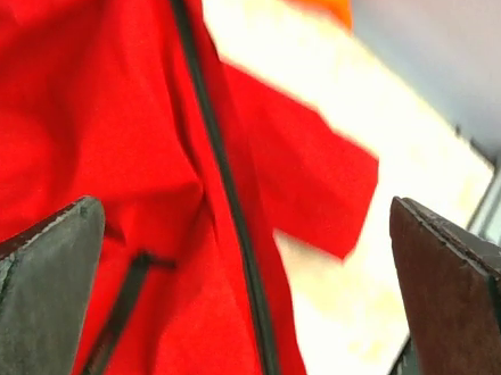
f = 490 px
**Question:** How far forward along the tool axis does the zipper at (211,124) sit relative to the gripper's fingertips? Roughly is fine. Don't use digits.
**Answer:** Eighteen centimetres.

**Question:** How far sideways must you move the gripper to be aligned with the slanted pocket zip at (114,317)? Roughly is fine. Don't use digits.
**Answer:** Left nine centimetres.

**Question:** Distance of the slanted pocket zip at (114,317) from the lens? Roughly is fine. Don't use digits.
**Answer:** Thirty-three centimetres.

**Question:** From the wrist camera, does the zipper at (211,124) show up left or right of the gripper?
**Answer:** Left.

